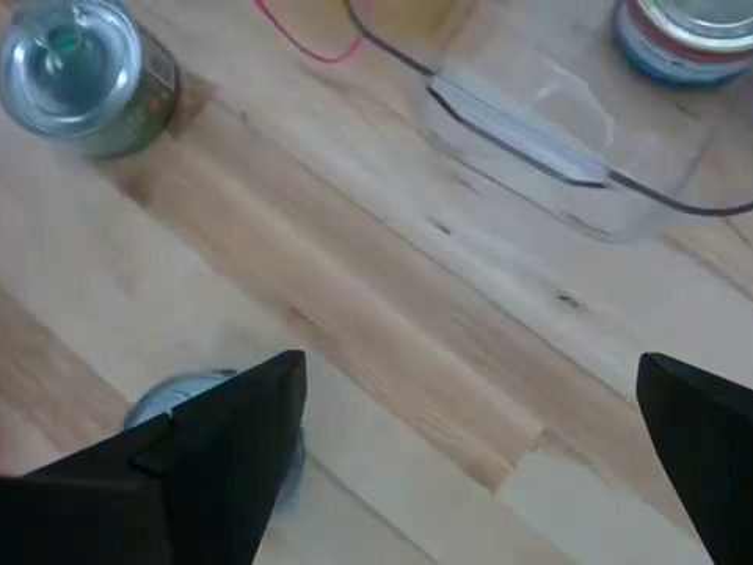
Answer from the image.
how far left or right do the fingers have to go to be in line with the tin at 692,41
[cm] right: 10.9 centimeters
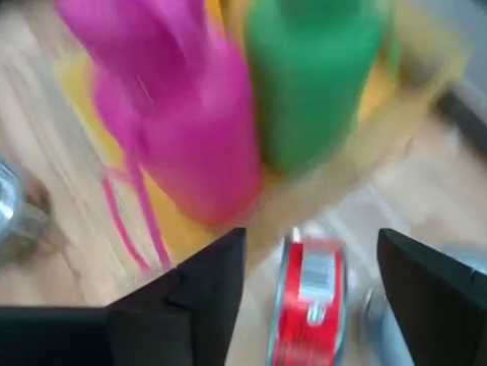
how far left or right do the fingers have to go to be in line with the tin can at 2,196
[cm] left: 20.6 centimeters
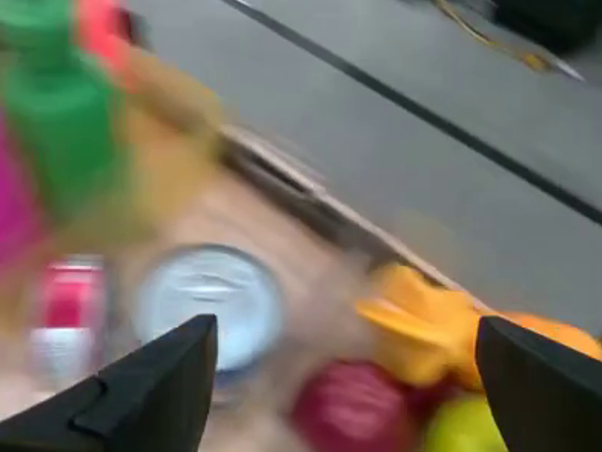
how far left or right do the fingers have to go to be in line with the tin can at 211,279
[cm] left: 6.7 centimeters
